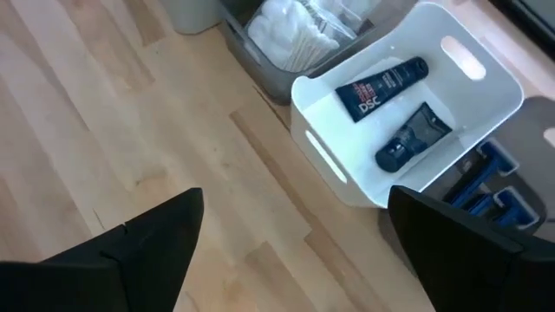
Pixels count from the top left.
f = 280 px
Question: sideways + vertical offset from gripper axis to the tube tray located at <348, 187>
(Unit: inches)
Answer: It's 2.0 in right and 2.3 in down in the gripper's frame.

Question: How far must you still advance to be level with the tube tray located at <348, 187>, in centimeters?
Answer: 12.9 cm along the approach axis.

